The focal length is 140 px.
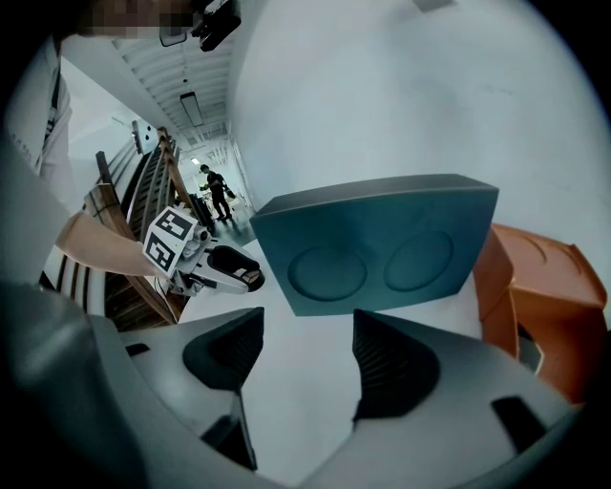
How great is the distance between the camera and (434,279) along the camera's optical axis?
132mm

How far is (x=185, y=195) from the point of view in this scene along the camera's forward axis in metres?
2.164

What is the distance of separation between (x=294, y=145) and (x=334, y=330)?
35.52 inches

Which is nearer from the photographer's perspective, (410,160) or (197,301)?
(197,301)

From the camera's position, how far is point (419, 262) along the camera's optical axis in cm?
12.2

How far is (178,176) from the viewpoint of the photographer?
1.971 metres

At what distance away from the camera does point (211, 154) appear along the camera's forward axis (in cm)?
348.5

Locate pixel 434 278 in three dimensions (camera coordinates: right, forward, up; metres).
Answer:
(0.149, 0.131, -0.040)

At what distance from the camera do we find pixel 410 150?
0.282 metres

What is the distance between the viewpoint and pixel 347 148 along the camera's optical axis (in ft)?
1.496

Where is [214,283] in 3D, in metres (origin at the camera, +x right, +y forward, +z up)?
(-0.150, 0.209, -0.065)

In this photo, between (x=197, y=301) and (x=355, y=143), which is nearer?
(x=197, y=301)

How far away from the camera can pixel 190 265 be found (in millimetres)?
191

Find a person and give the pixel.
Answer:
(218,192)

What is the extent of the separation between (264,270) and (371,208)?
9.71 inches

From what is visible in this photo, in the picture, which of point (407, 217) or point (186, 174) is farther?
point (186, 174)

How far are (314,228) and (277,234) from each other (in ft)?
0.106

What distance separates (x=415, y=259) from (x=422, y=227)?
3.5 centimetres
